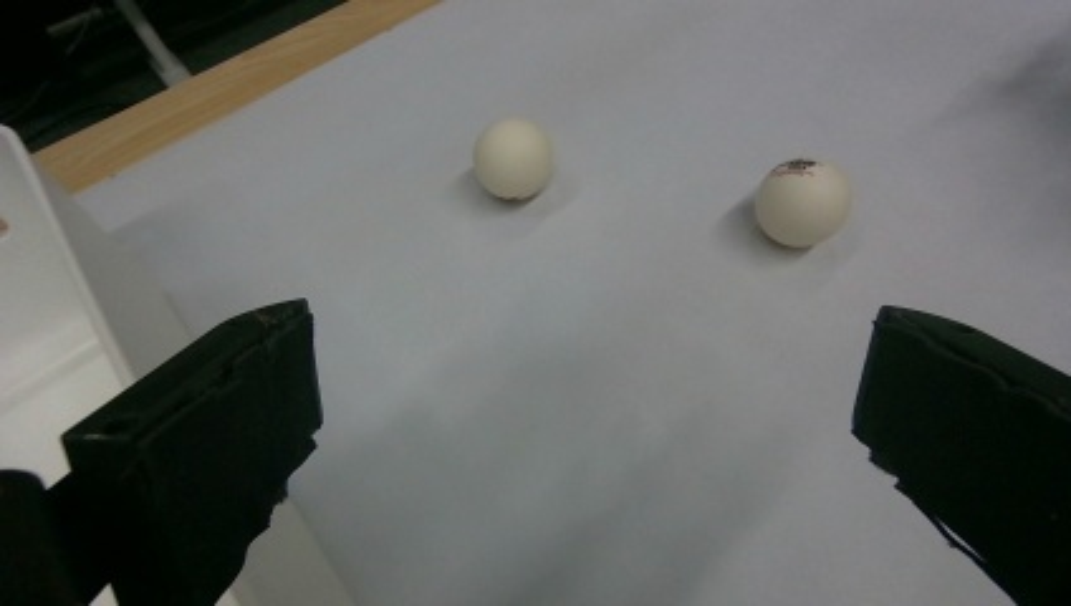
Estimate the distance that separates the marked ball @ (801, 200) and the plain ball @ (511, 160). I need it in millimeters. 130mm
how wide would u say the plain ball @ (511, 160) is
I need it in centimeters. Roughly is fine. 4cm
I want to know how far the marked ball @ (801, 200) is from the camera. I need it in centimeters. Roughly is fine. 23cm
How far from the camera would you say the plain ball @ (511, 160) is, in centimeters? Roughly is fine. 26cm
